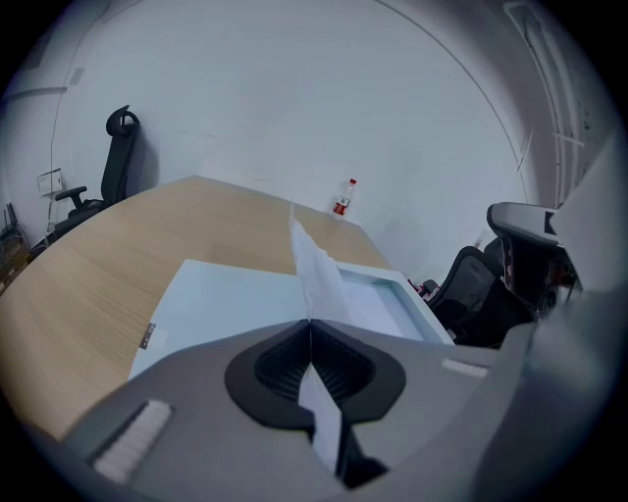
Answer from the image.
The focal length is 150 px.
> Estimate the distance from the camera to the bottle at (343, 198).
roughly 29.1 inches
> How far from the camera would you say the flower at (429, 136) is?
not in the image
